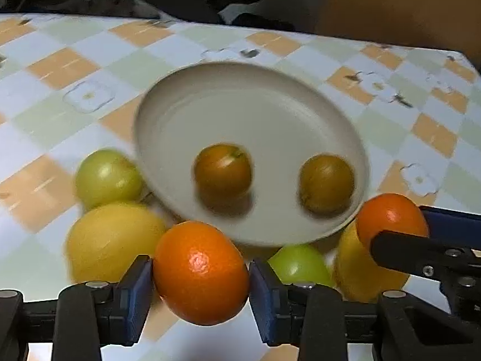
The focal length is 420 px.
quick one: in the image, would the small orange @ 200,274 go down or up to get to the green fruit @ 107,176?
up
The beige plate @ 258,109 stays put while the small orange @ 200,274 is moved to it. Is that move closer to the camera or farther from the camera?
farther
With respect to the small orange @ 200,274, does the beige plate @ 258,109 appear down or up in the frame?
up
To place the small orange @ 200,274 at the green fruit @ 107,176, which direction across the image would it travel, left or right?
left
From where the camera sits, is the small orange @ 200,274 farther or closer than the green fruit @ 107,176?
closer
